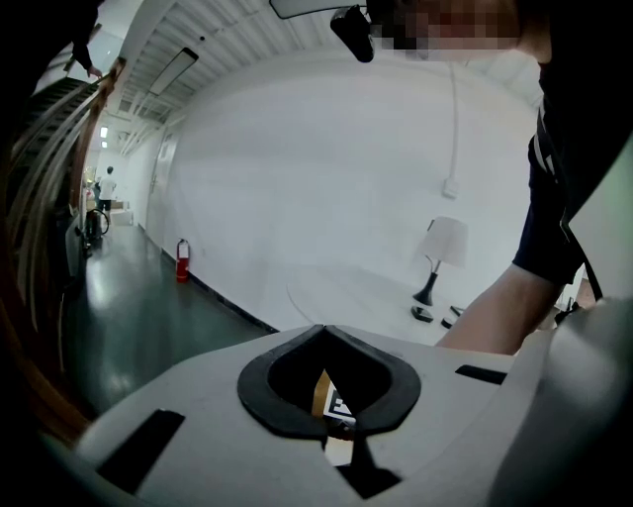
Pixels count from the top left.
Q: what is distance of the spot at <312, 113> to the camera
(Unit: millimeters)
A: Depth: 803 millimetres.
Q: How far away does the spot at <223, 298> sit from the point where this was shot, in millimeters?
A: The camera is 1218 millimetres from the spot at <223, 298>.
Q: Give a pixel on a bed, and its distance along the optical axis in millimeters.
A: I can't tell, because I don't see any bed.
Q: Where in the image do you see a little lamp, and how far from the camera (in millimeters)?
A: <445, 242>, 457 millimetres
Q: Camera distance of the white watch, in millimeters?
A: I don't see a white watch.
